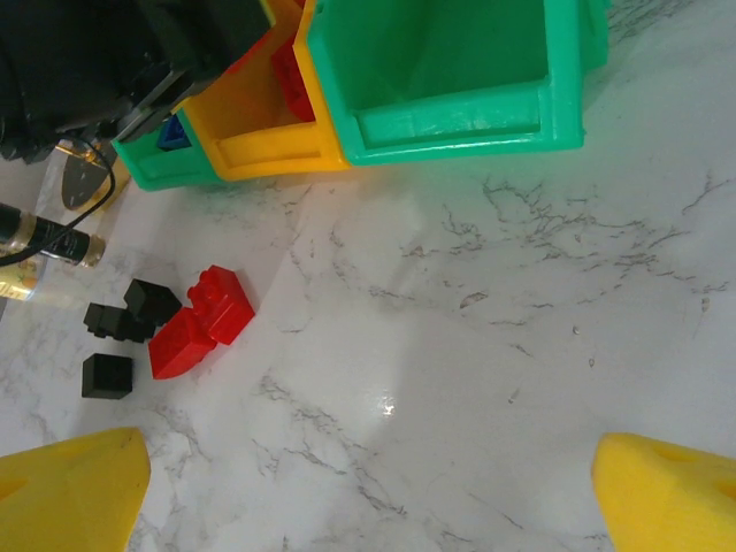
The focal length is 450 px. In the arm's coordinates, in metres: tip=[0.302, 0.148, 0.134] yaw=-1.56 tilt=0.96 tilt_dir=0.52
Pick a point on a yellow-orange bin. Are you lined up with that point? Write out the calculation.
Yellow-orange bin: at (251, 137)
Spot straight below the gripper: (541, 455)
Error right in the picture ≈ -0.139 m
Error up in the picture ≈ 0.187 m
Picture right, in the arm's axes = (cos(yaw), sin(yaw)) = (cos(-1.56), sin(-1.56)) = (0.011, -1.000)
Picture up, in the arm's axes = (-sin(yaw), cos(yaw)) = (1.000, 0.011)
Move = error right · picture right + error up · picture up = -0.139 · (0.011, -1.000) + 0.187 · (1.000, 0.011) = (0.185, 0.141) m
Target = tip + move = (0.302, 0.148) + (0.185, 0.141) = (0.487, 0.289) m
Length of the move = √(0.185² + 0.141²) = 0.233 m
Lined up (within 0.02 m)? 0.233 ≥ 0.02, so no
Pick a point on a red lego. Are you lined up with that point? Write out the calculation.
Red lego: at (221, 305)
Spot straight below the gripper: (541, 455)
Error right in the picture ≈ -0.193 m
Error up in the picture ≈ 0.094 m
Picture right, in the arm's axes = (cos(yaw), sin(yaw)) = (cos(-1.56), sin(-1.56)) = (0.011, -1.000)
Picture up, in the arm's axes = (-sin(yaw), cos(yaw)) = (1.000, 0.011)
Move = error right · picture right + error up · picture up = -0.193 · (0.011, -1.000) + 0.094 · (1.000, 0.011) = (0.092, 0.194) m
Target = tip + move = (0.302, 0.148) + (0.092, 0.194) = (0.394, 0.342) m
Length of the move = √(0.092² + 0.194²) = 0.215 m
Lined up (within 0.02 m)? 0.215 ≥ 0.02, so no
